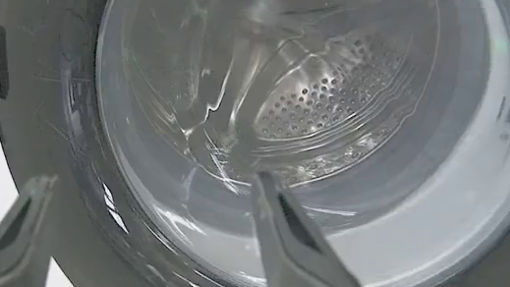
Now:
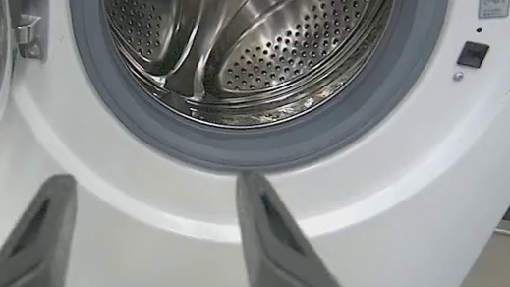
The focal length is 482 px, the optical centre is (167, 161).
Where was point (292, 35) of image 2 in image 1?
[328, 82]
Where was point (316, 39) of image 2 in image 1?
[355, 86]
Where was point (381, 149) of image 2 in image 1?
[431, 212]
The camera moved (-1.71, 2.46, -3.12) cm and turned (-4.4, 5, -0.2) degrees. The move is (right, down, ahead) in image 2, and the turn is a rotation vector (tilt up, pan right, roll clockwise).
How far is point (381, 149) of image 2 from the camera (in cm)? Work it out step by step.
Match in image 1: (431, 212)
Lens distortion: small
Without the rotation = (431, 212) rotated by (4.4, -5, 0.2) degrees = (377, 174)
Shift in y = 174 - 149 = 25 px
Pixels from centre = 174 - 161 = 13 px
Depth = (focal length * move down - pixels from centre * move ahead) / shift = (482 * 2.46 - 13 * (-3.12)) / 25 = (1185.72 - (-40.56)) / 25 = 1226.28 / 25 = 49.1 cm
